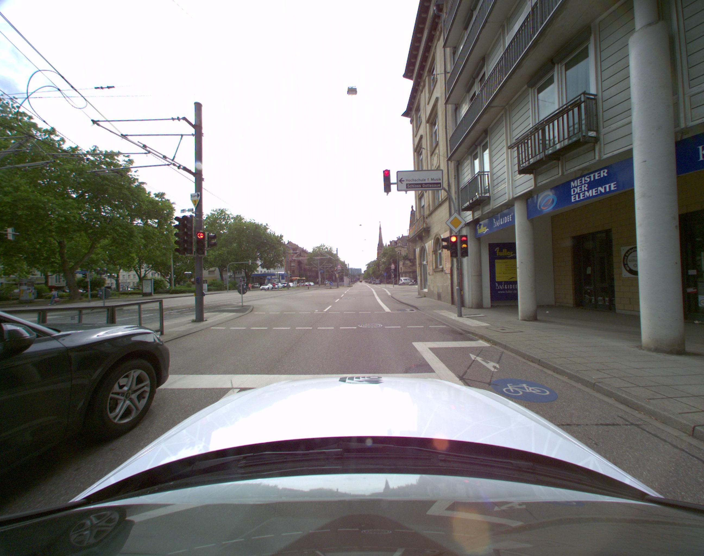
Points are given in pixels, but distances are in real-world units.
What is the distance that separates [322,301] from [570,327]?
14.3 metres

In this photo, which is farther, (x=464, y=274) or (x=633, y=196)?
(x=464, y=274)

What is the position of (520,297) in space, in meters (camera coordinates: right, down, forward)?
(5.28, 0.68, 8.49)

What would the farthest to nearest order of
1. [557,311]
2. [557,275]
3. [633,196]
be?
[557,275], [557,311], [633,196]

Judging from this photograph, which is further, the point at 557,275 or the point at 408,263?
the point at 408,263

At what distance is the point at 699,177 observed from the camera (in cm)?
686

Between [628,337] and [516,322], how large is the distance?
2.55 m

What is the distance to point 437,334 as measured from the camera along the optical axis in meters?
6.92

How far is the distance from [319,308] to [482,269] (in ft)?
27.2

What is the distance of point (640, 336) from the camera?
4861 millimetres

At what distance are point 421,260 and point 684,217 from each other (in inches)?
547

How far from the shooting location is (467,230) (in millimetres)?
12286

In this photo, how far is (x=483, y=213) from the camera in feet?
34.6

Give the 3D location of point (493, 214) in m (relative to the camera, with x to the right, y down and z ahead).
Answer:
(5.61, -2.49, 10.81)

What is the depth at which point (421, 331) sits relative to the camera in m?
7.35

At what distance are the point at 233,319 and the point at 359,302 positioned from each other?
9.21 m

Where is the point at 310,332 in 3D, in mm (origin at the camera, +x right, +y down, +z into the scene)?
(-1339, 1588, 7559)

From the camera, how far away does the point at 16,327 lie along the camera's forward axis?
191 cm

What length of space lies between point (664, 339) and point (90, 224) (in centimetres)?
4002

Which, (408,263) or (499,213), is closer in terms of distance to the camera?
(499,213)

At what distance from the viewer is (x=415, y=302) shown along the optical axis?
627 inches

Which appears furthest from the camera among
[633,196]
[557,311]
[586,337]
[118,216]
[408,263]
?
[408,263]

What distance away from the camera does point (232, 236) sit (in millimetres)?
71012
